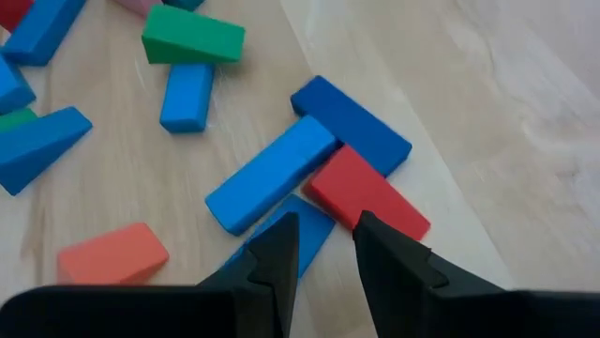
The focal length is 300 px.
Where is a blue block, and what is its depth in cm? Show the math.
Position in the image: (320, 99)
Edges: (301, 88), (400, 163)
Span in pixels = √((400 − 301)² + (163 − 88)²) = 124 px
True span ≈ 7.2 cm
Depth = focal length × true span ÷ span in pixels = 300 × 7.2 ÷ 124 = 17.4 cm
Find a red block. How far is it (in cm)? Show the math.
Position in the image: (347, 187)
Edges: (348, 227), (389, 184)
Span in pixels = √((389 − 348)² + (227 − 184)²) = 59 px
True span ≈ 2.9 cm
Depth = focal length × true span ÷ span in pixels = 300 × 2.9 ÷ 59 = 14.7 cm
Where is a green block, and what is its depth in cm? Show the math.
Position in the image: (186, 38)
Edges: (142, 34), (244, 34)
Span in pixels = 244 − 142 = 102 px
True span ≈ 6.2 cm
Depth = focal length × true span ÷ span in pixels = 300 × 6.2 ÷ 102 = 18.2 cm
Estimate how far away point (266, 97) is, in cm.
19.9
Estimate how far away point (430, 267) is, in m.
0.066
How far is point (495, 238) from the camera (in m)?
0.147
